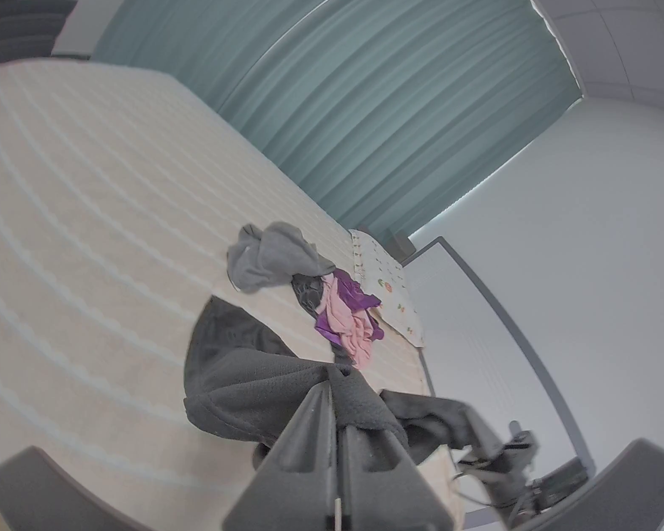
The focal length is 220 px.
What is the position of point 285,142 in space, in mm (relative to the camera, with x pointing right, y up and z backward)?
(-325, 862, -1413)

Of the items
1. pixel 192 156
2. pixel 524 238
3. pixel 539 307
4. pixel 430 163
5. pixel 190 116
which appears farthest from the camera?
pixel 430 163

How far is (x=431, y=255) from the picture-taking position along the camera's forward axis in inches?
53.59

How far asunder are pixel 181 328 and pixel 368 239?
3.758ft

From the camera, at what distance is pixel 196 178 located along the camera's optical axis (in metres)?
0.542

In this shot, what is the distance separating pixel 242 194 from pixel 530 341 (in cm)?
116.9

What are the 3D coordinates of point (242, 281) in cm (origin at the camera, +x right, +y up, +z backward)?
(-17.5, -3.0, -41.2)

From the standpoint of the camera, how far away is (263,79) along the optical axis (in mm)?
1170

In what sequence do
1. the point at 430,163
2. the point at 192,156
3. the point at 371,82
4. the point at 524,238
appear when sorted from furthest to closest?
the point at 430,163, the point at 371,82, the point at 524,238, the point at 192,156

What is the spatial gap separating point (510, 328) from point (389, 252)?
1042mm

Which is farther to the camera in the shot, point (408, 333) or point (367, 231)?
point (367, 231)

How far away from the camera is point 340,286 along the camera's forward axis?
1.976 ft

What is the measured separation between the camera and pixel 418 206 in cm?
164.4

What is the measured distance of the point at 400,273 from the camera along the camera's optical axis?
1.334 metres

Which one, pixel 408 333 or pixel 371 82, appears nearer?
pixel 408 333

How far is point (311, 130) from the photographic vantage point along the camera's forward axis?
4.486 feet

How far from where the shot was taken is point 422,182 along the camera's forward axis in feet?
5.048

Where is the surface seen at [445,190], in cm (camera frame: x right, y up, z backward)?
(88.4, 59.7, -155.5)

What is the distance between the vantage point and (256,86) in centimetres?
119.4

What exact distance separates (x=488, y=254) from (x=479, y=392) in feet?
2.398

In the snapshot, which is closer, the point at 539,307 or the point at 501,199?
the point at 539,307

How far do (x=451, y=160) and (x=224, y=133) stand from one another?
1509 millimetres

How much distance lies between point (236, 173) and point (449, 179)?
4.932 ft
